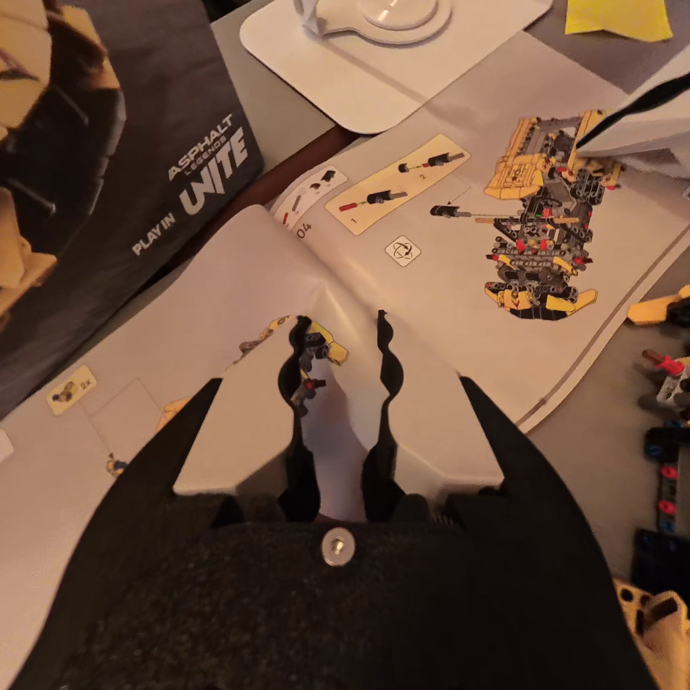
- camera depth of pixel (x=473, y=397): 0.086 meters
- pixel (x=235, y=676) or pixel (x=474, y=369) farther away: pixel (x=474, y=369)
- sensor-to-pixel (x=14, y=415) distance: 0.159 meters
- pixel (x=56, y=426) depth value: 0.156 meters
- 3D distance between pixel (x=474, y=369) and pixel (x=14, y=415): 0.250 meters
- depth reading for pixel (x=685, y=237): 0.179 meters
- pixel (x=619, y=360) → pixel (x=235, y=676) length: 0.211 meters
